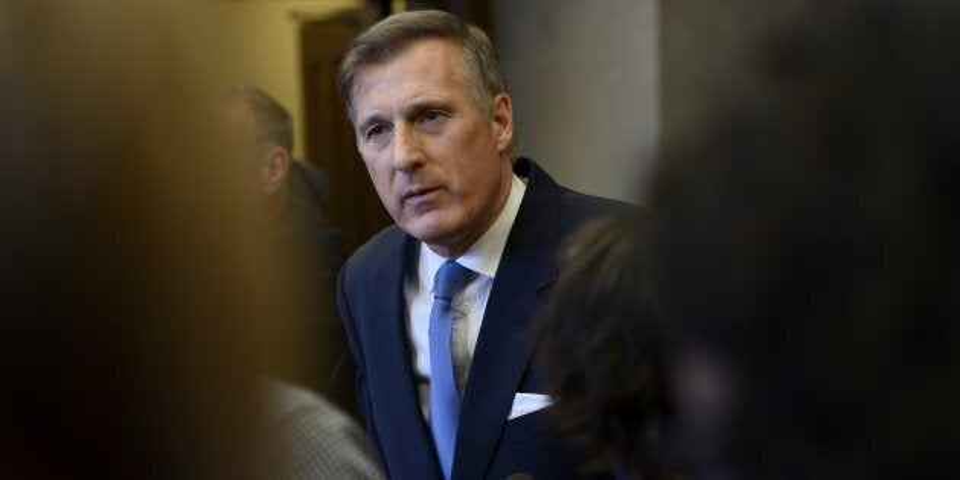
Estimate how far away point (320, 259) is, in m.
3.21
